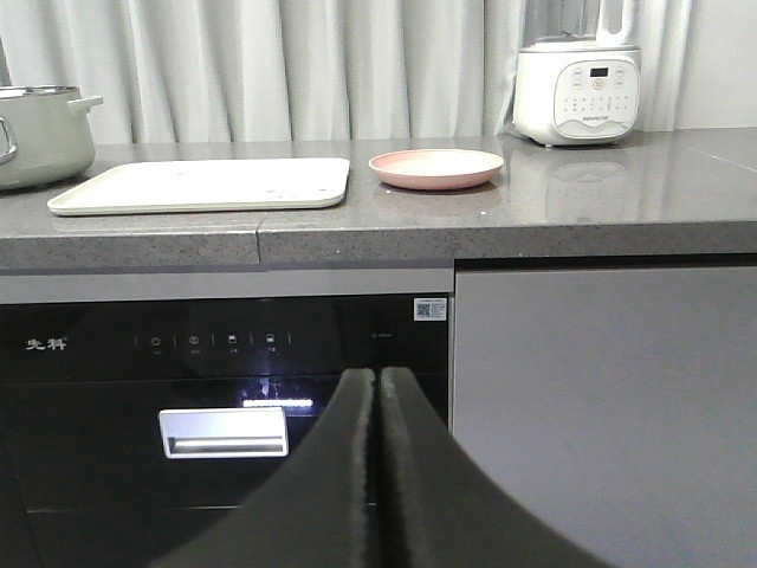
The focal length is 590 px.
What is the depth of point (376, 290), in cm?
70.9
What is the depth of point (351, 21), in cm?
119.7
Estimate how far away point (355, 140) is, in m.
1.27
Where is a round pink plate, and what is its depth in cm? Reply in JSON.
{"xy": [442, 166], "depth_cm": 93.1}
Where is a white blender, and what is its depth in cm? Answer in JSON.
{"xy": [576, 83], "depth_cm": 101.8}
